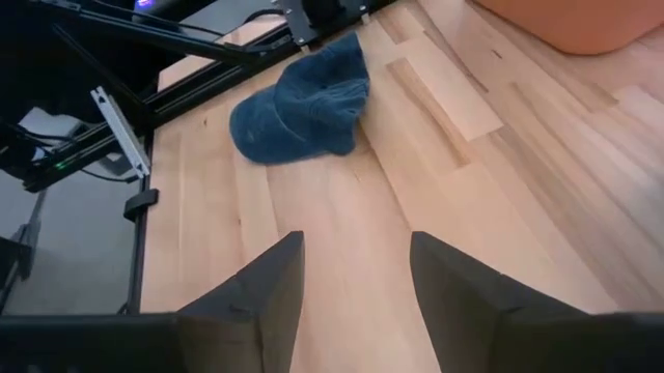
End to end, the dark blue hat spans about 18.8 cm.
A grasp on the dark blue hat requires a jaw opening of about 12.0 cm.
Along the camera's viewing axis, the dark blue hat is 40.9 cm out.
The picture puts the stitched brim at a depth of 43.1 cm.
